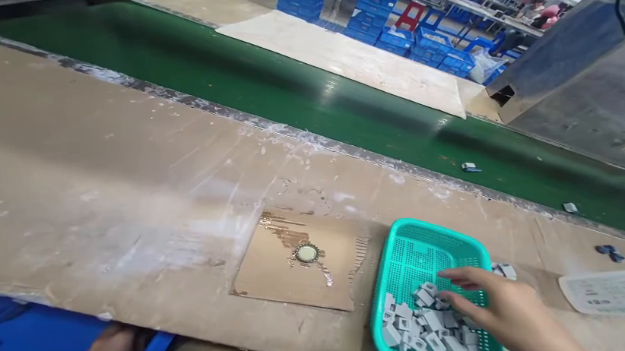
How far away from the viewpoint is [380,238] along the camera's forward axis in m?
0.357

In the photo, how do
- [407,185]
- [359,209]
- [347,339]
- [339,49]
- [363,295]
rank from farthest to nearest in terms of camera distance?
[339,49], [407,185], [359,209], [363,295], [347,339]

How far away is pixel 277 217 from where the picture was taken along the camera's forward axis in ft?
1.151

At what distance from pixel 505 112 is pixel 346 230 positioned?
866 mm

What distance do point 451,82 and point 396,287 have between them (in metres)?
1.036

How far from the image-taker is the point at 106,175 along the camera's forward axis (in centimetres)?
34.5

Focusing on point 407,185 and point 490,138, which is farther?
point 490,138

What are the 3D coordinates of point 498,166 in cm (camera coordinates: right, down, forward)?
(47.7, -2.8, 59.4)

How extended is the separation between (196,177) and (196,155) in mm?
54

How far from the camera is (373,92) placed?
700mm

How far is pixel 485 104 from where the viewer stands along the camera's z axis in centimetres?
88.1

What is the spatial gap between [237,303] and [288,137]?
35.6 centimetres

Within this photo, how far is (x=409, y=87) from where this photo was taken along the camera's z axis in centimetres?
78.3

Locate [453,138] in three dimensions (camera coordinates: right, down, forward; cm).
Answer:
(37.7, -12.9, 63.2)

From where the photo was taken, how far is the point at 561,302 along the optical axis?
0.362 metres

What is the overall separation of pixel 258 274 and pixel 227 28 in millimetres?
881

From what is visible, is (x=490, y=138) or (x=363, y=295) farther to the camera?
(x=490, y=138)

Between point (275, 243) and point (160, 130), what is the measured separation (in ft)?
1.022

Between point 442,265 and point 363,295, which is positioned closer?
point 363,295

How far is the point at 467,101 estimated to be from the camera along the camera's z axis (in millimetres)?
850

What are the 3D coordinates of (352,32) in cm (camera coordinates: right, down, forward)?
(43.7, -203.9, 267.6)

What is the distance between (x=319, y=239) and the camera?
33.6 cm

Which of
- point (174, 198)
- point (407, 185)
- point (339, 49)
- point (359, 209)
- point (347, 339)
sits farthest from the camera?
point (339, 49)
